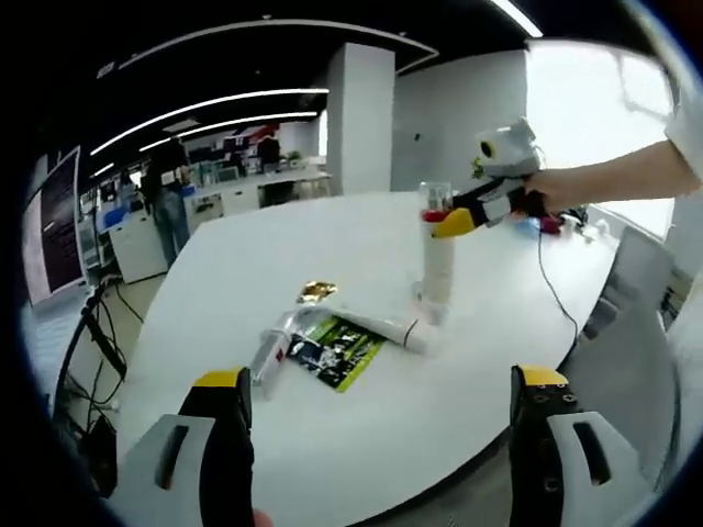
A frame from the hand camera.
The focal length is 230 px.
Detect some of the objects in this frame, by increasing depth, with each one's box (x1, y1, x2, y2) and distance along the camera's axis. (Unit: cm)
clear plastic bottle: [419, 182, 455, 305]; 25.9 cm
white tube: [328, 309, 435, 352]; 29.8 cm
gold foil wrapper: [297, 281, 337, 303]; 42.2 cm

